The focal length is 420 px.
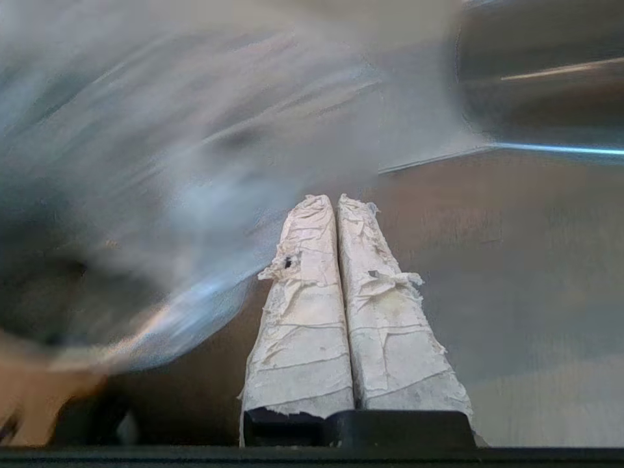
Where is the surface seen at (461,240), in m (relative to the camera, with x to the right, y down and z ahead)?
(0.207, 0.009, 0.593)

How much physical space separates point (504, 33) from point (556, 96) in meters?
0.083

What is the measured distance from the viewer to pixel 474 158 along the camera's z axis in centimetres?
56.3

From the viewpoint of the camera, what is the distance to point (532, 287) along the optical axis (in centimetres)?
61.9

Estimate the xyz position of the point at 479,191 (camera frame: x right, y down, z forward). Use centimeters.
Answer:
(22.6, -5.7, 57.6)

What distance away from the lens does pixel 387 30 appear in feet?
1.694

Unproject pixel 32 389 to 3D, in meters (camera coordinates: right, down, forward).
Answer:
(-0.436, 0.242, 0.632)

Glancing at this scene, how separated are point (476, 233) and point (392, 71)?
0.248m

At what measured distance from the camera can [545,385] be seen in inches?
26.18

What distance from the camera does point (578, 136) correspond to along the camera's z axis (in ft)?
1.197

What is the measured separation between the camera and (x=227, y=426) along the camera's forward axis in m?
0.650

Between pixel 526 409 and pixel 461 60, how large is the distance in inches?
21.31

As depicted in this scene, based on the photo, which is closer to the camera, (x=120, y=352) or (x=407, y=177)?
(x=120, y=352)

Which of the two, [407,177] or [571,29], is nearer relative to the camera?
[571,29]

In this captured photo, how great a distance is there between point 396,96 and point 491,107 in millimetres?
121

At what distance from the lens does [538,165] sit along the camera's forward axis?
571mm

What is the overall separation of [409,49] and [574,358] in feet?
1.714

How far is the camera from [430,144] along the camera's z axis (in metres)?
0.555

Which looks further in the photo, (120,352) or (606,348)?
(606,348)

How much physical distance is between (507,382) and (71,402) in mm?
656

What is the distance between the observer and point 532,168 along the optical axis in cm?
57.0
